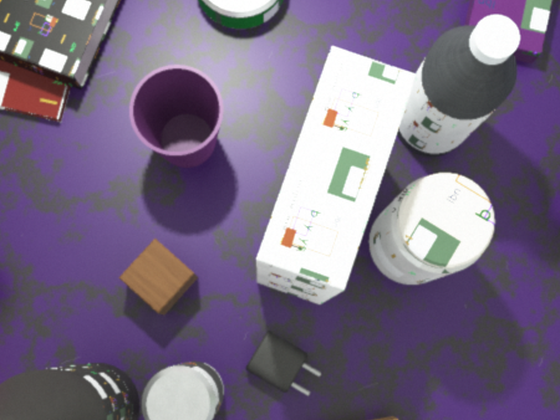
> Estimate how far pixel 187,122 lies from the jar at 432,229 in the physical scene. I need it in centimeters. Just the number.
26.5
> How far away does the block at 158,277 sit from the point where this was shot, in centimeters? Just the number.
64.8
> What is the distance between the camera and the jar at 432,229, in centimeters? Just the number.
56.2
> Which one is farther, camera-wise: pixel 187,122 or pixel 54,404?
pixel 187,122
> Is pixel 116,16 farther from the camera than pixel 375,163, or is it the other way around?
pixel 116,16
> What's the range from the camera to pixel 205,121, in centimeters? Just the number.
71.1
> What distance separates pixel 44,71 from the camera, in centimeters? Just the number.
69.1
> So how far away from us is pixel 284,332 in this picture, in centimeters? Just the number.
68.8
